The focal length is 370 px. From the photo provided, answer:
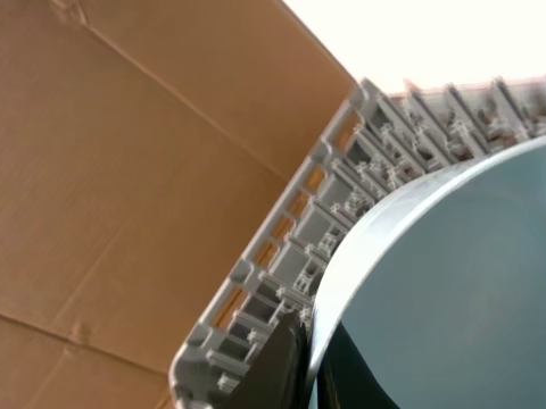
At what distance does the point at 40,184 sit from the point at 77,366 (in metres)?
0.271

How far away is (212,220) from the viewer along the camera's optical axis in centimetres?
59.5

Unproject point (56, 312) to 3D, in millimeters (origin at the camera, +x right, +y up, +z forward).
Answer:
(-300, -151, 538)

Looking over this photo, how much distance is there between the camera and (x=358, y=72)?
23.91 inches

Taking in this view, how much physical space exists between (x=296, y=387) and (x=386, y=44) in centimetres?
52.8

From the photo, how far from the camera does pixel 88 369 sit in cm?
57.0

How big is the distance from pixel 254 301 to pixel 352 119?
0.277m

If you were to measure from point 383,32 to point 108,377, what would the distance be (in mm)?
646

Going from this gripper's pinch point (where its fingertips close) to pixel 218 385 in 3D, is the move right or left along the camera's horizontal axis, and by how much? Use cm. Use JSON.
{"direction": "left", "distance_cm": 7.2}

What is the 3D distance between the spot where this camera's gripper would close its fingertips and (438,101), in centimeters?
40.2

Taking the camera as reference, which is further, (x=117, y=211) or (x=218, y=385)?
(x=117, y=211)

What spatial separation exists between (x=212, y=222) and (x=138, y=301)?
162 millimetres

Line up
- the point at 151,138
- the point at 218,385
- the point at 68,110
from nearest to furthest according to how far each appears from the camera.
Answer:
the point at 218,385 → the point at 68,110 → the point at 151,138

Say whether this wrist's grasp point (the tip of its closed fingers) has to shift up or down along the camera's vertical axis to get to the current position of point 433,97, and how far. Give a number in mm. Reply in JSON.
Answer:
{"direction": "up", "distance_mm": 161}

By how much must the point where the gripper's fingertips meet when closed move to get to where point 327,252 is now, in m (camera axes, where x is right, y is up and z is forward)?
(0.063, -0.029, 0.382)

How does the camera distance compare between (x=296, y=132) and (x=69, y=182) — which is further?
(x=296, y=132)

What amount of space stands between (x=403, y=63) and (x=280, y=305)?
377 millimetres

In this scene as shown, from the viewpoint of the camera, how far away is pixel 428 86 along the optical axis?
517mm

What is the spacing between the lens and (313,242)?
492 millimetres

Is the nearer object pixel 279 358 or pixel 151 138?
pixel 279 358

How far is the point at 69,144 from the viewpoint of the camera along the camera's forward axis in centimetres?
50.2

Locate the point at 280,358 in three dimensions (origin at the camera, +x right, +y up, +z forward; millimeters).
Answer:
(2, -29, 69)

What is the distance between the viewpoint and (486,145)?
1.203 ft

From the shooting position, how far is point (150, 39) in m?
0.510

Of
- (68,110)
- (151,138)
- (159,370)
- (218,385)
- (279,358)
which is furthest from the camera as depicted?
(159,370)

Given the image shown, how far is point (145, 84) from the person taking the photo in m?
0.520

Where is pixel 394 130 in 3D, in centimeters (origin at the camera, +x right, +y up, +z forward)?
(16.0, 9.8, 47.4)
